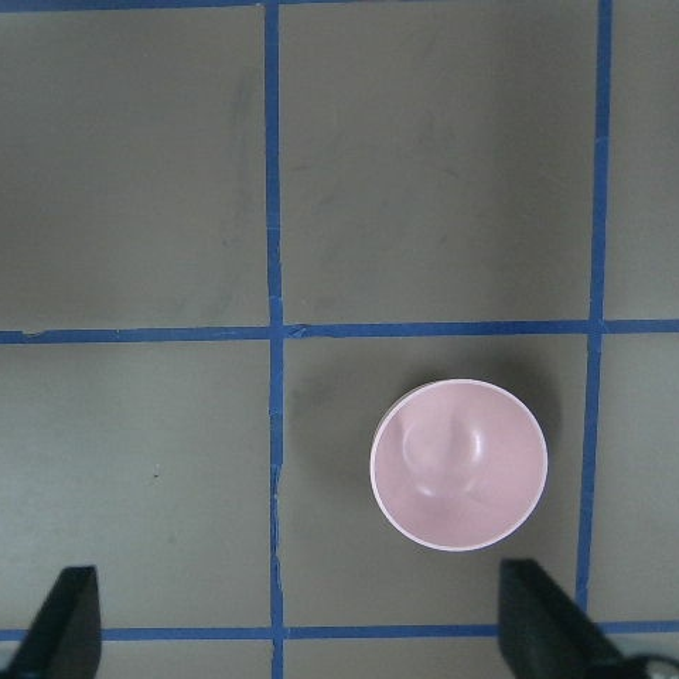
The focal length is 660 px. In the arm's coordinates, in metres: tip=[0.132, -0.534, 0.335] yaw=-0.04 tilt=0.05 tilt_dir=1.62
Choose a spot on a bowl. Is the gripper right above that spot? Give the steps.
Bowl: pixel (459, 466)
Where the gripper would land: (268, 396)
Offset right in the picture ≈ 0.141 m
Offset up in the picture ≈ -0.056 m
Picture right, in the arm's axes = (cos(yaw), sin(yaw)) = (cos(-0.04), sin(-0.04)) = (0.999, -0.040)
Picture up, in the arm's axes = (-sin(yaw), cos(yaw)) = (0.040, 0.999)
Move = offset right * picture right + offset up * picture up = 0.141 * (0.999, -0.040) + (-0.056) * (0.040, 0.999) = (0.139, -0.062) m
New position = tip + move = (0.132, -0.534) + (0.139, -0.062) = (0.271, -0.596) m
Length of the move = sqrt(0.139^2 + (-0.062)^2) = 0.152 m
Lined up (within 0.02 m)? 0.152 >= 0.02, so no
